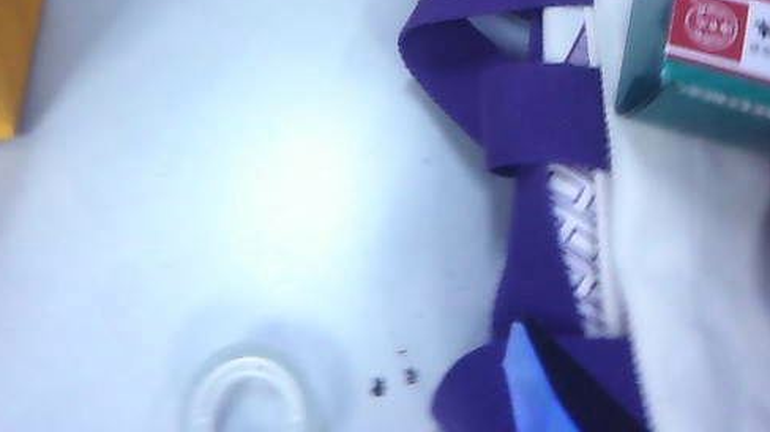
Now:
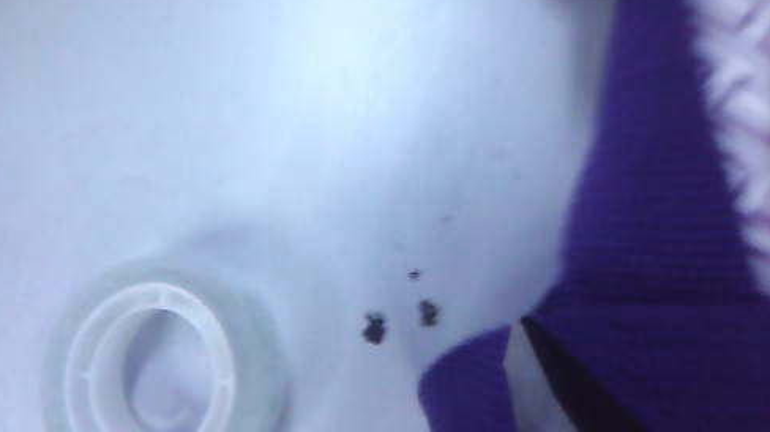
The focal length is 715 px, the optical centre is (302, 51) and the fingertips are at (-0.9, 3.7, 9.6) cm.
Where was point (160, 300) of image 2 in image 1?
[248, 370]
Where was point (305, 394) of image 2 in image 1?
[336, 430]
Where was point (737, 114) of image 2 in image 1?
[574, 246]
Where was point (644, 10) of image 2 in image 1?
[529, 191]
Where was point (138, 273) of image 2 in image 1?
[234, 352]
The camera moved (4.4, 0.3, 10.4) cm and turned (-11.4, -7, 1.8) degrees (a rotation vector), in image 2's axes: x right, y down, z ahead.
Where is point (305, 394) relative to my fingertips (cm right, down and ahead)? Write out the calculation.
In image 1: (336, 430)
Lens distortion: small
With the camera's turn undone = (336, 430) rotated by (11.4, 7, -1.8) degrees = (428, 264)
Parallax in y = 264 − 394 = -130 px
Pixels from centre = 264 − 51 = 213 px
Depth = (focal length × move down − pixels from centre × move ahead) ÷ parallax = (715 × 0.3 − 213 × 10.4) ÷ (-130) = (214.5 − 2215.2) ÷ (-130) = -2000.7 ÷ (-130) = 15.4 cm
Right of the camera = (x − centre x) × depth ÷ focal length = (305 − 302) × 15.4 ÷ 715 = 0.1 cm
Down from the camera = (y − centre y) × depth ÷ focal length = (394 − 51) × 15.4 ÷ 715 = 7.4 cm
From the fingertips = (right, down, depth) − fingertips = (0.1, 7.4, 15.4) − (-0.9, 3.7, 9.6) = (1.0, 3.7, 5.8) cm
Would closing now pinch that exact spot? no
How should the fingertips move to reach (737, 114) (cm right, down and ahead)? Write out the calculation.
In image 1: (574, 246)
Lens distortion: small
With the camera's turn undone = (574, 246) rotated by (11.4, 7, -1.8) degrees = (672, 96)
Parallax in x = 672 − 737 = -65 px
Pixels from centre = 672 − 302 = 370 px
Depth = (focal length × move right − pixels from centre × move ahead) ÷ parallax = (715 × 4.4 − 370 × 10.4) ÷ (-65) = (3146 − 3848) ÷ (-65) = -702 ÷ (-65) = 10.8 cm
Right of the camera = (x − centre x) × depth ÷ focal length = (737 − 302) × 10.8 ÷ 715 = 6.6 cm
Down from the camera = (y − centre y) × depth ÷ focal length = (114 − 51) × 10.8 ÷ 715 = 1.0 cm
From the fingertips = (right, down, depth) − fingertips = (6.6, 1.0, 10.8) − (-0.9, 3.7, 9.6) = (7.5, -2.7, 1.2) cm
Would closing now pinch that exact spot? no
